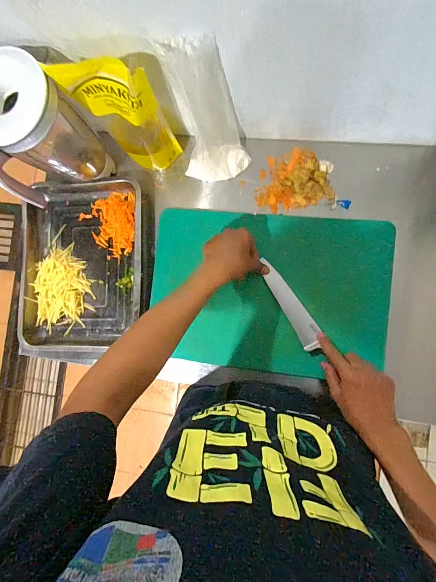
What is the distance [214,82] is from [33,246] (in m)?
0.479

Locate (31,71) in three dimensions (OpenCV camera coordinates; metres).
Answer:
(-0.248, -0.293, 0.406)

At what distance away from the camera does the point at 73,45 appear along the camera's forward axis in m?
0.424

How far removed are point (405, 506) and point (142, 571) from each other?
1.193ft

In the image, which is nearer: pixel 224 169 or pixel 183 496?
pixel 183 496

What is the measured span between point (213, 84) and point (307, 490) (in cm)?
51.7

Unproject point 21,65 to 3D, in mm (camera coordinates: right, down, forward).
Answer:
(-262, -301, 407)

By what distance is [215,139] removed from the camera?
54.6cm

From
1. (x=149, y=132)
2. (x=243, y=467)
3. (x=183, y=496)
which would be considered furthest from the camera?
(x=149, y=132)

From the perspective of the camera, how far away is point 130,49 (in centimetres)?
41.8

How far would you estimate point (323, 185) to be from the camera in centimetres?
57.6

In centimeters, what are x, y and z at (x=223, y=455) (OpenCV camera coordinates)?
(0.6, 16.4, 30.5)

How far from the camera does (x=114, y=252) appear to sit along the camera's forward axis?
0.633 meters

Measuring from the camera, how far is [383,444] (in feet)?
1.401

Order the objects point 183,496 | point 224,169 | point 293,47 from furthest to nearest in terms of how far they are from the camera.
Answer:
point 224,169, point 293,47, point 183,496

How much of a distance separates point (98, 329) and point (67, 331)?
64 millimetres

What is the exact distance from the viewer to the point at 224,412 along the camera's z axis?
14.72 inches

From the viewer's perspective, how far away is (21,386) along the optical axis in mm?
1455

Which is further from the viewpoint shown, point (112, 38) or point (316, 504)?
point (112, 38)

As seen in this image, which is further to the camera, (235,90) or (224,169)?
(224,169)

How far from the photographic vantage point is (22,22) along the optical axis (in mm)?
402

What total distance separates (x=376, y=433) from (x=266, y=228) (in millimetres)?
377

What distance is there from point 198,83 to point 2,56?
0.263 metres
